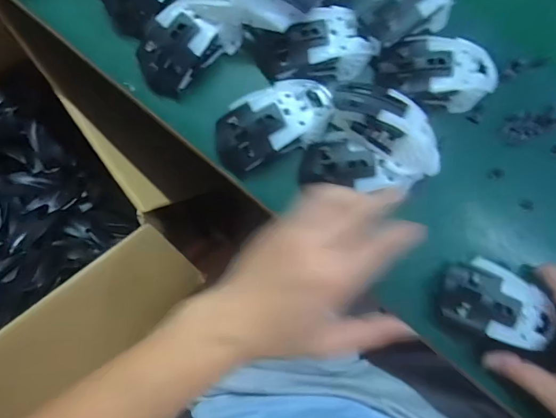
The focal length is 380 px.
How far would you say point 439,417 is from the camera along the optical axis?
0.445 metres

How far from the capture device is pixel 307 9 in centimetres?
34.9

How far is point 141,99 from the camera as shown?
1.241 feet

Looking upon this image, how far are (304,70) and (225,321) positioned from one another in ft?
0.794

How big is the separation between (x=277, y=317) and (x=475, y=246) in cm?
25.4

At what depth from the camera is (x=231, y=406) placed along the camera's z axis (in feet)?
1.367

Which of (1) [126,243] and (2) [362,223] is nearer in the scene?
(2) [362,223]

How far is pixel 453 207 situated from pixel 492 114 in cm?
10.1

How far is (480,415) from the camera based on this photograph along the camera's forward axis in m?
0.460

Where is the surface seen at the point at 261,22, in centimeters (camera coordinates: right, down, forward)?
(-1.5, -17.0, 34.9)

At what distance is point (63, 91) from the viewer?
0.465 metres

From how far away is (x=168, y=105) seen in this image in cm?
38.2

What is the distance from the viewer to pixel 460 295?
0.351 meters

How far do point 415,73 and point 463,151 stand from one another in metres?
0.099

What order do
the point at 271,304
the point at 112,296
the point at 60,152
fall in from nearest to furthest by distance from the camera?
the point at 271,304 → the point at 112,296 → the point at 60,152

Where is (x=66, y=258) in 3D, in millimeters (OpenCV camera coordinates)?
(-326, 76, 592)

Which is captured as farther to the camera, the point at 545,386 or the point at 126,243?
the point at 126,243

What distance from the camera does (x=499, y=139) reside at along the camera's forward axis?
38.9cm

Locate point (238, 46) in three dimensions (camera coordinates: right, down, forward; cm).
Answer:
(-3.9, -16.3, 38.5)

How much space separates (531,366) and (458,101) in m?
0.249

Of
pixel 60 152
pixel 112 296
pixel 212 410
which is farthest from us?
pixel 60 152

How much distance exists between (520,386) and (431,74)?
0.295 metres

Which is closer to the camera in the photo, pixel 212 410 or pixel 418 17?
pixel 418 17
